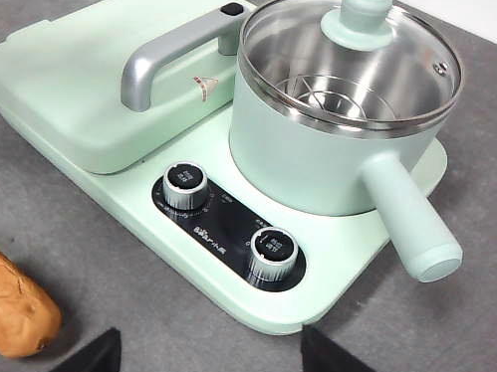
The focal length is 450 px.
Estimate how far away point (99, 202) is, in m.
0.366
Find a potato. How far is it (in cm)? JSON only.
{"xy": [17, 317], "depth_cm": 29.3}
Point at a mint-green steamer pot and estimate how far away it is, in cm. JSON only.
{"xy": [318, 135], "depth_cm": 28.9}
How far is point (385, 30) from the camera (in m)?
0.297
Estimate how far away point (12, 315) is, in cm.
29.2
